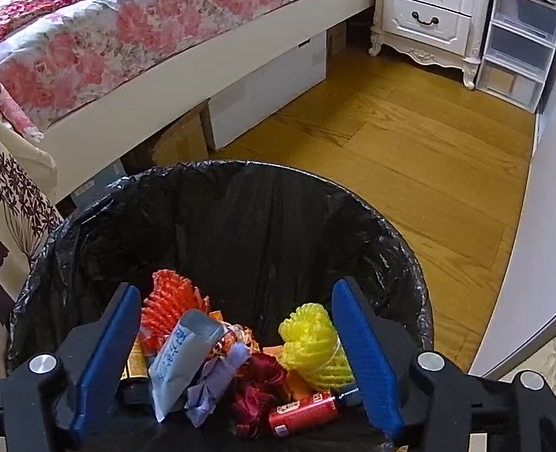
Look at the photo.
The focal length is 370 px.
nearer the camera, the spot at (343, 250) or the spot at (524, 115):
The spot at (343, 250)
camera proximity the spot at (77, 212) vs the spot at (470, 61):
The spot at (77, 212)
depth to the spot at (327, 217):
11 inches
nearest pick (the spot at (93, 156), the spot at (371, 269)):
The spot at (371, 269)
